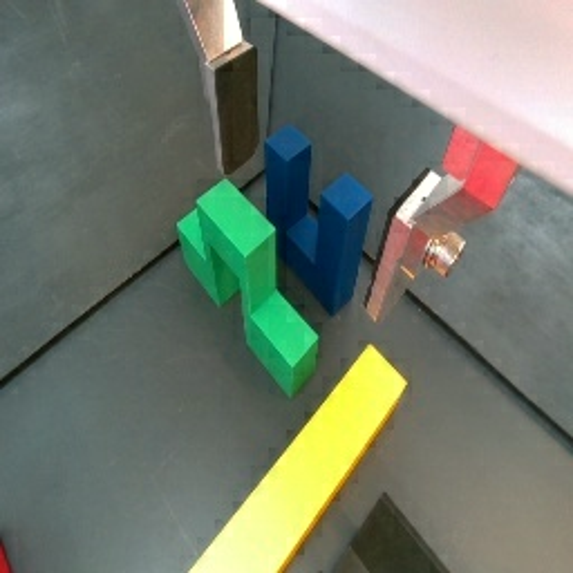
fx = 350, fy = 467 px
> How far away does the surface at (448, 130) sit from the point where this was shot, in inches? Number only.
13.0
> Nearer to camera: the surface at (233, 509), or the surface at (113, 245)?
surface at (233, 509)
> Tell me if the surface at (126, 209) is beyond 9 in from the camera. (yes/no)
Yes.
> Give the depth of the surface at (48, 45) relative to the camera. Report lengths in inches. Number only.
12.1
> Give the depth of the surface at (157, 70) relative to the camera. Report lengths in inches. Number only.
14.2
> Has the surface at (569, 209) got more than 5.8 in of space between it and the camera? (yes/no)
Yes.
